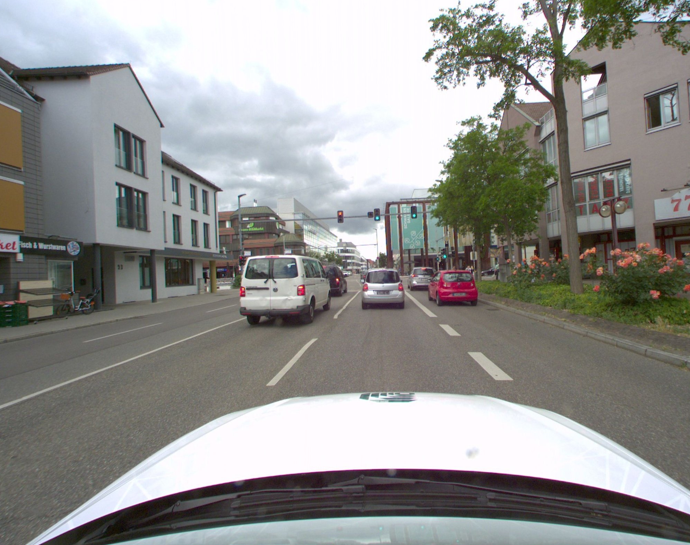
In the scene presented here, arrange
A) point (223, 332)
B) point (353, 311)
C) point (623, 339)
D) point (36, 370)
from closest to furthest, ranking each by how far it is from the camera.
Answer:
point (623, 339) → point (36, 370) → point (223, 332) → point (353, 311)

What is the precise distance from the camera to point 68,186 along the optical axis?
1815 centimetres

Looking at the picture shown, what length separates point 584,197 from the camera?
20.4 m

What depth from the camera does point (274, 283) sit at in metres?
9.27

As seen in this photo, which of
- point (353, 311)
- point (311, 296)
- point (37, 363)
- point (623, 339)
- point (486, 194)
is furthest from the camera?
point (486, 194)

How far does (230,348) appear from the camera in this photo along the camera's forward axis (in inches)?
279

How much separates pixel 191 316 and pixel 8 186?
8.18 meters

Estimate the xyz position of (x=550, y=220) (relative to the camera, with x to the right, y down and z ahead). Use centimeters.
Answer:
(1558, -391, 2371)

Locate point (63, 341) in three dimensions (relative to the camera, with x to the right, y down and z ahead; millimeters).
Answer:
(-7436, 1817, 10001)

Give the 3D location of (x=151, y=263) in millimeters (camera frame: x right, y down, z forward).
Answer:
(-13831, -678, 26288)

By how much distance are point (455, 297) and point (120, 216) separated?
18.4m

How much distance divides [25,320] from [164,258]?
1423 centimetres

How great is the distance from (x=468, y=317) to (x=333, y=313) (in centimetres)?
466

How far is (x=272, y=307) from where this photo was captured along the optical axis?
30.4 ft

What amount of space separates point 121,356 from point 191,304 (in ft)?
48.3

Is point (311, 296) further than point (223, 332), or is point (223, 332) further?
point (311, 296)

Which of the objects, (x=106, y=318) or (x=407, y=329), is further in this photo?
(x=106, y=318)

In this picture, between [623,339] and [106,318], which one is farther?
[106,318]

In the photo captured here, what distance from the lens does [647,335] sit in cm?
555

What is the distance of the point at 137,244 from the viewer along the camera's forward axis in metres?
20.9

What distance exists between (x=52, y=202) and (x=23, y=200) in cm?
401

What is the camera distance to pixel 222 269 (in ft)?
244

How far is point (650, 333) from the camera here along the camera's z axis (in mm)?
5593
